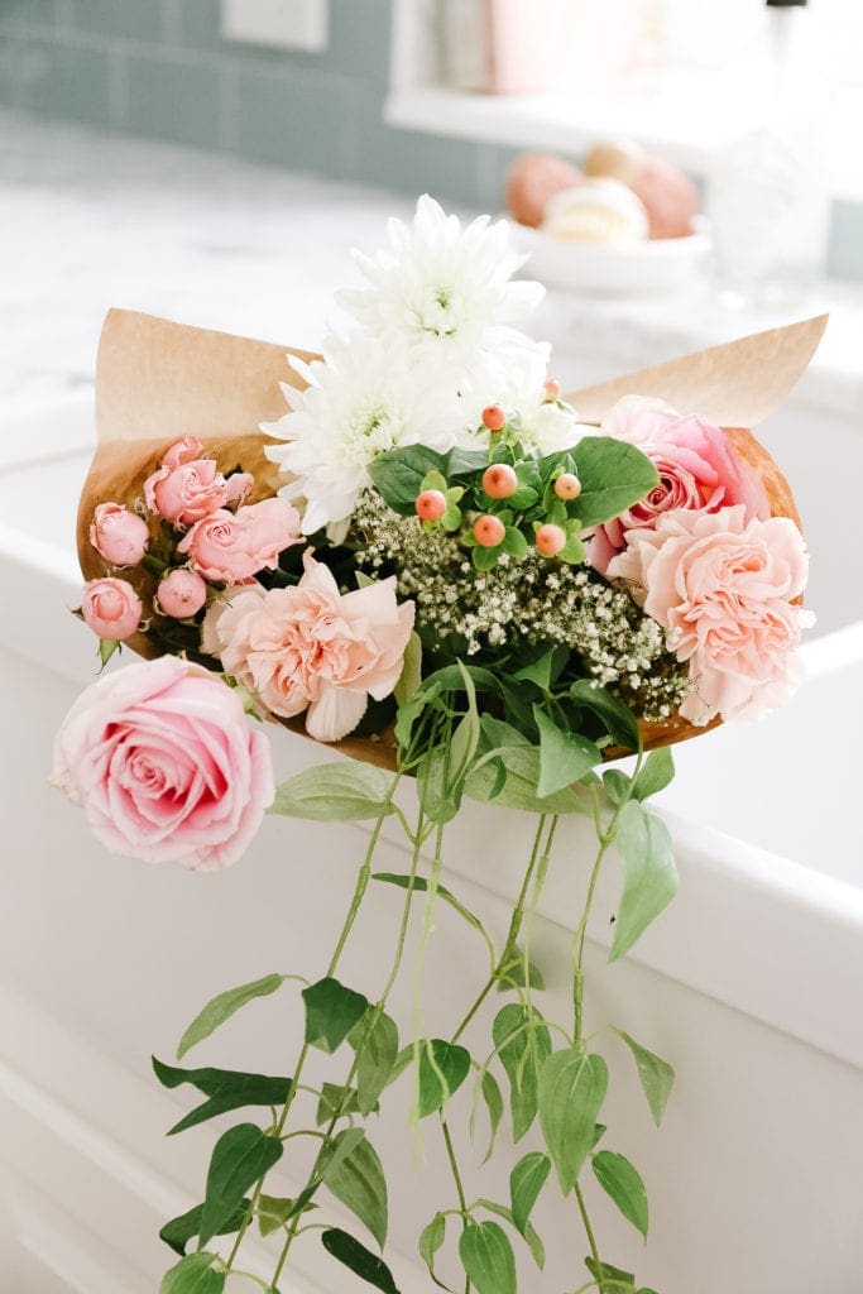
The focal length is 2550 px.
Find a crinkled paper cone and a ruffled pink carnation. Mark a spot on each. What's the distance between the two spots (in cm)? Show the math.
Crinkled paper cone: at (249, 393), depth ≈ 115.7 cm
Ruffled pink carnation: at (724, 603), depth ≈ 100.5 cm
Offset in the image plane ≈ 22.2 cm
Depth offset = 115.7 - 100.5 = 15.2 cm
Total distance = √(offset in the image plane² + depth offset²) = √(22.2² + 15.2²) = 26.9 cm
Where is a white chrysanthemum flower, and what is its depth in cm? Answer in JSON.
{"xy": [444, 292], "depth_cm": 104.7}
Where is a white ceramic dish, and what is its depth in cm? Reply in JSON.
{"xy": [615, 263], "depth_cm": 188.6}
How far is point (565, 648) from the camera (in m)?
1.039
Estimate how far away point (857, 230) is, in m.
2.057
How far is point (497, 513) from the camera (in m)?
1.017
